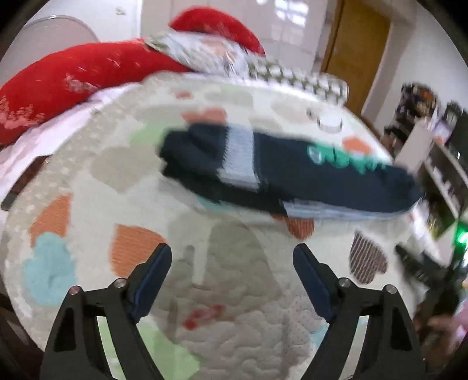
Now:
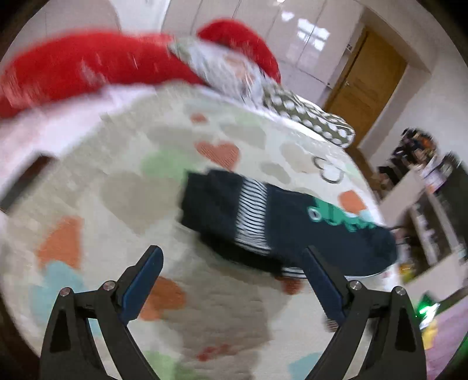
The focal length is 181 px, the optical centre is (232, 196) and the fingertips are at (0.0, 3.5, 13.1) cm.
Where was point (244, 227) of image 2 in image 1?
[231, 167]
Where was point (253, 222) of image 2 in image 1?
[241, 163]
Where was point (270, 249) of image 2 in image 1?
[263, 185]
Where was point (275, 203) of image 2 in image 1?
[265, 146]
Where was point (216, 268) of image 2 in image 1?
[203, 212]
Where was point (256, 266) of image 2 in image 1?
[250, 205]
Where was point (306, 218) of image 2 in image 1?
[306, 161]
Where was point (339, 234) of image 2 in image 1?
[347, 177]
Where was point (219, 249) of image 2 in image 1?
[206, 193]
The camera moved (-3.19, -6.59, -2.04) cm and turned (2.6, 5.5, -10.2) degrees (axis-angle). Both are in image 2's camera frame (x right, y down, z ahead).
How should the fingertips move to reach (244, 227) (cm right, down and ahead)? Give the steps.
Match in image 1: (231, 167)
Lens distortion: small
Corrected for the turn = (231, 167) rotated by (-2.6, -5.5, 10.2) degrees = (218, 174)
Disparity in y = 174 − 227 = -53 px
Pixels from centre = 174 − 196 = -22 px
Depth = (focal length × move down − pixels from centre × move ahead) / disparity = (181 × (-6.59) − (-22) × (-2.04)) / (-53) = (-1192.79 − 44.88) / (-53) = -1237.67 / (-53) = 23.4 cm
Right of the camera = (x − centre x) × depth / focal length = (244 − 232) × 23.4 / 181 = 1.6 cm
Down from the camera = (y − centre y) × depth / focal length = (227 − 196) × 23.4 / 181 = 4.0 cm
From the fingertips = (right, down, depth) − fingertips = (1.6, 4.0, 23.4) − (0.0, 3.5, 13.1) = (1.6, 0.5, 10.3) cm
Would closing now pinch that exact spot? no
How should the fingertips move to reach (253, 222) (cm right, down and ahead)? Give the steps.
Match in image 1: (241, 163)
Lens distortion: small
Corrected for the turn = (241, 163) rotated by (-2.6, -5.5, 10.2) degrees = (229, 172)
Disparity in y = 172 − 222 = -50 px
Pixels from centre = 172 − 196 = -24 px
Depth = (focal length × move down − pixels from centre × move ahead) / disparity = (181 × (-6.59) − (-24) × (-2.04)) / (-50) = (-1192.79 − 48.96) / (-50) = -1241.75 / (-50) = 24.8 cm
Right of the camera = (x − centre x) × depth / focal length = (253 − 232) × 24.8 / 181 = 2.9 cm
Down from the camera = (y − centre y) × depth / focal length = (222 − 196) × 24.8 / 181 = 3.6 cm
From the fingertips = (right, down, depth) − fingertips = (2.9, 3.6, 24.8) − (0.0, 3.5, 13.1) = (2.9, 0.1, 11.7) cm
Would closing now pinch that exact spot? no
